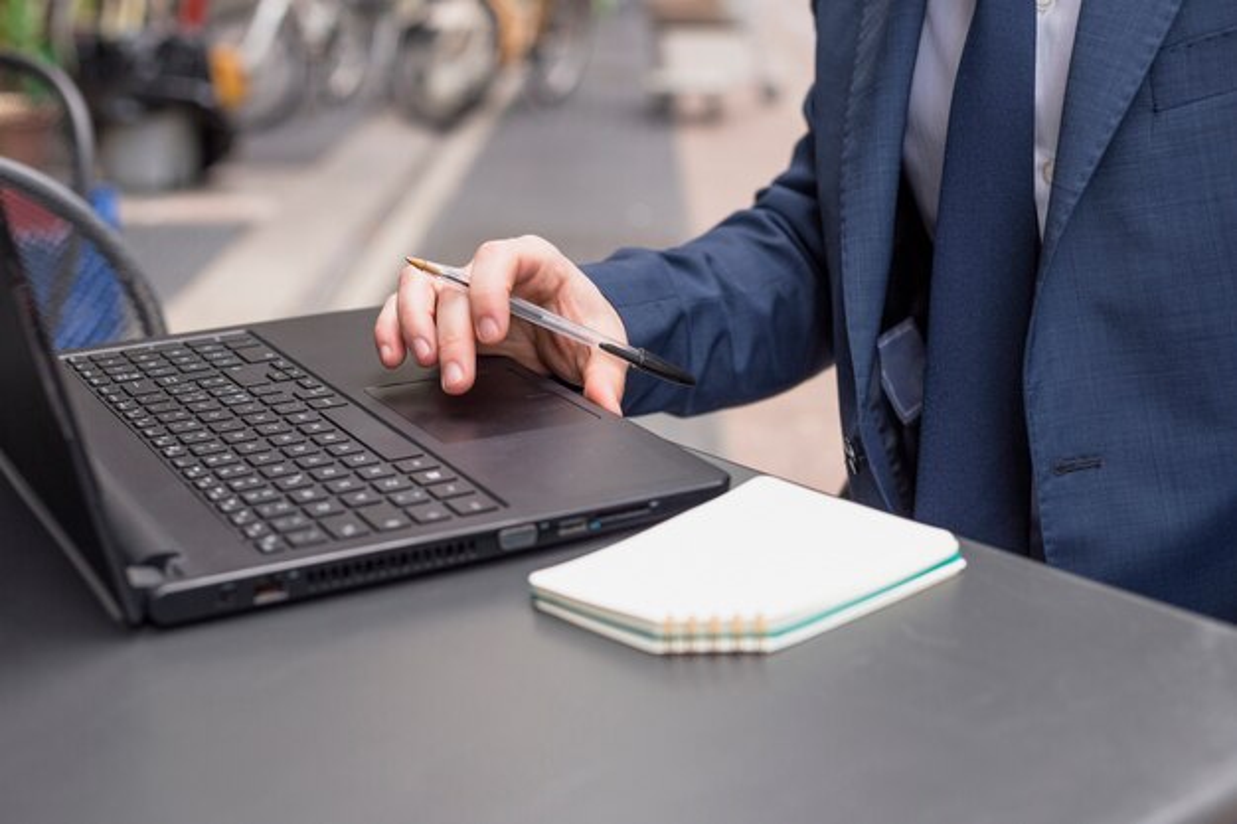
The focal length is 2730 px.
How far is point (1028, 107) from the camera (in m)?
1.327
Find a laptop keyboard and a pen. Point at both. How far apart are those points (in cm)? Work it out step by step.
Laptop keyboard: pixel (273, 443), depth ≈ 110.0 cm
Pen: pixel (566, 327), depth ≈ 119.3 cm
Gap across the image ≈ 12.6 cm
Depth gap = 119.3 - 110.0 = 9.3 cm
Distance = sqrt(gap across the image^2 + depth gap^2) = sqrt(12.6^2 + 9.3^2) = 15.7 cm
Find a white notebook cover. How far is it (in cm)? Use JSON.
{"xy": [747, 572], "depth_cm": 98.6}
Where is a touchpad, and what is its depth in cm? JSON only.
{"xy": [479, 406], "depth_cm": 115.1}
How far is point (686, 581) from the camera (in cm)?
97.9
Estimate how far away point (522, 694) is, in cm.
92.0
